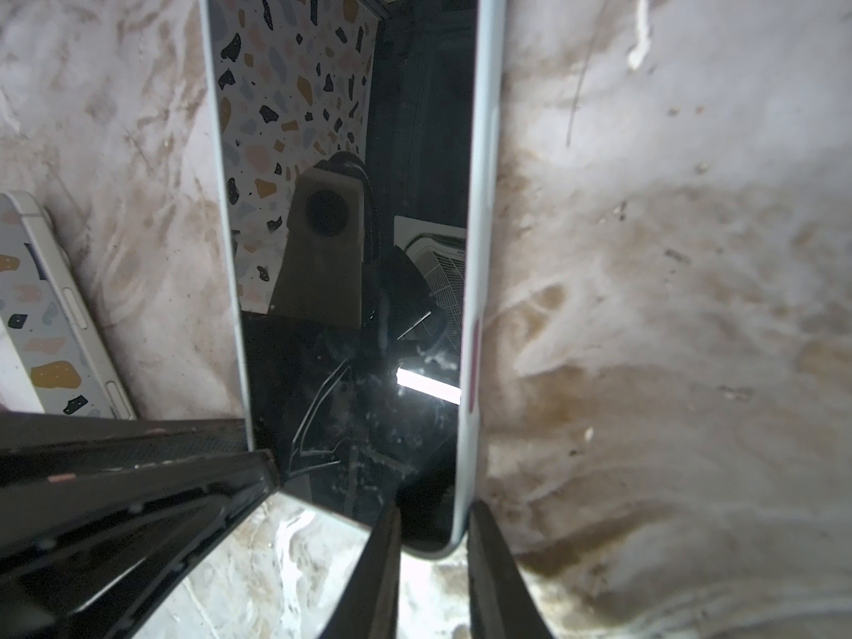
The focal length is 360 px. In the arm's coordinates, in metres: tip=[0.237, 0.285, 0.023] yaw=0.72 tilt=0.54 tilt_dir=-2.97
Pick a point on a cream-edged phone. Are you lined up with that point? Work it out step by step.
Cream-edged phone: pixel (49, 315)
Going straight down, the gripper lands at: (432, 521)
Error right in the picture ≈ -0.182 m
Error up in the picture ≈ 0.038 m
Picture right, in the arm's axes = (cos(yaw), sin(yaw)) = (cos(0.72), sin(0.72)) = (0.752, 0.659)
Picture up, in the arm's axes = (-sin(yaw), cos(yaw)) = (-0.659, 0.752)
Move = error right × picture right + error up × picture up = -0.182 × (0.752, 0.659) + 0.038 × (-0.659, 0.752) = (-0.162, -0.091) m
New position = tip + move = (0.237, 0.285) + (-0.162, -0.091) = (0.075, 0.194) m
Distance to move = √((-0.162)² + (-0.091)²) = 0.186 m
Lined up (within 0.02 m)? 0.186 ≥ 0.02, so no
